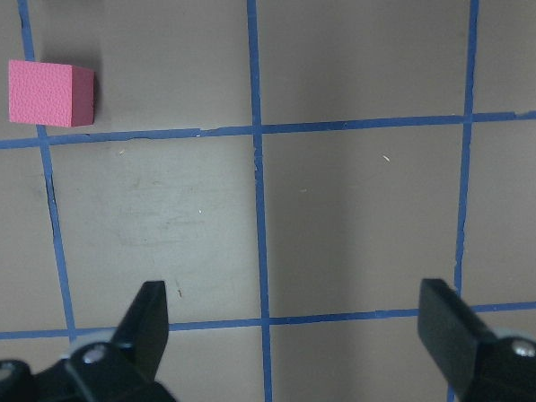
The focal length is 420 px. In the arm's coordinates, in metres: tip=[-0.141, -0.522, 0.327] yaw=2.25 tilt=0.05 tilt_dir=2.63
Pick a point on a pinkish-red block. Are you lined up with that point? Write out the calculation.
Pinkish-red block: pixel (51, 94)
Going straight down, the gripper lands at: (265, 165)
Offset right in the picture ≈ -0.206 m
Offset up in the picture ≈ 0.081 m
Picture right, in the arm's axes = (cos(yaw), sin(yaw)) = (cos(2.25), sin(2.25)) = (-0.628, 0.778)
Picture up, in the arm's axes = (-sin(yaw), cos(yaw)) = (-0.778, -0.628)
Move = offset right × picture right + offset up × picture up = -0.206 × (-0.628, 0.778) + 0.081 × (-0.778, -0.628) = (0.066, -0.211) m
New position = tip + move = (-0.141, -0.522) + (0.066, -0.211) = (-0.075, -0.733) m
Distance to move = √(0.066² + (-0.211)²) = 0.221 m
Lined up (within 0.02 m)? 0.221 ≥ 0.02, so no
